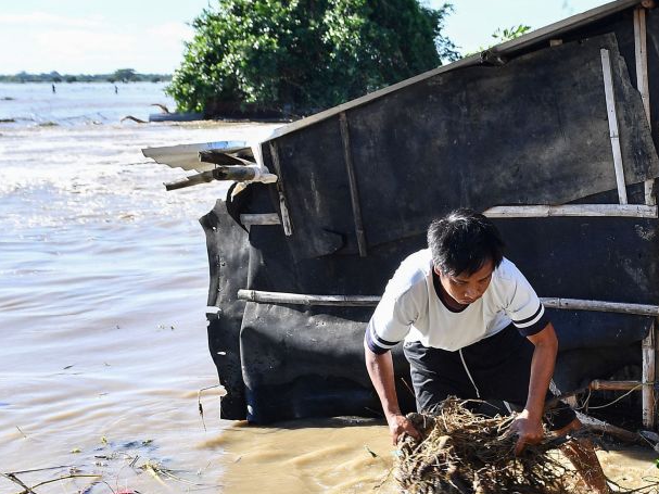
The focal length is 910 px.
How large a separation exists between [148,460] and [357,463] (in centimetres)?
157

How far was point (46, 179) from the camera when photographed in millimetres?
21373

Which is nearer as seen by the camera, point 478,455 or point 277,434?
point 478,455

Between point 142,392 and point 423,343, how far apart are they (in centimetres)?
436

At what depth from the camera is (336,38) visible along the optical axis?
2397cm

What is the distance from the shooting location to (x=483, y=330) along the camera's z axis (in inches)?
168

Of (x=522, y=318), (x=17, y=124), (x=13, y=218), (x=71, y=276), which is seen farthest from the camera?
(x=17, y=124)

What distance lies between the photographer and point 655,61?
5.20m

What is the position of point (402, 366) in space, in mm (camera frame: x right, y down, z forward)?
(487, 798, 6070)

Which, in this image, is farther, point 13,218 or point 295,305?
point 13,218

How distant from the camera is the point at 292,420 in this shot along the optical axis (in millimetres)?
6911

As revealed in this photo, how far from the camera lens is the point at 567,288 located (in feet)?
18.1

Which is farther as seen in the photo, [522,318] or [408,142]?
[408,142]

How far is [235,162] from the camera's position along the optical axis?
6522mm

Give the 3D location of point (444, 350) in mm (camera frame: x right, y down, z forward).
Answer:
(553, 495, 4355)

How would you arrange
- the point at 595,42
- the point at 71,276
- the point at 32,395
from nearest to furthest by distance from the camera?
the point at 595,42
the point at 32,395
the point at 71,276

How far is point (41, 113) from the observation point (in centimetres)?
4810

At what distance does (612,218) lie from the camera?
17.5 feet

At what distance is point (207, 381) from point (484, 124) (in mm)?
3855

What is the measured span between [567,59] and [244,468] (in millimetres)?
3386

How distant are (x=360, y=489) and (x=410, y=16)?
20039 mm

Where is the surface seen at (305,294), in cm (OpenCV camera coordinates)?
(-17, 34, 657)

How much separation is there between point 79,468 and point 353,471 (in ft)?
6.59
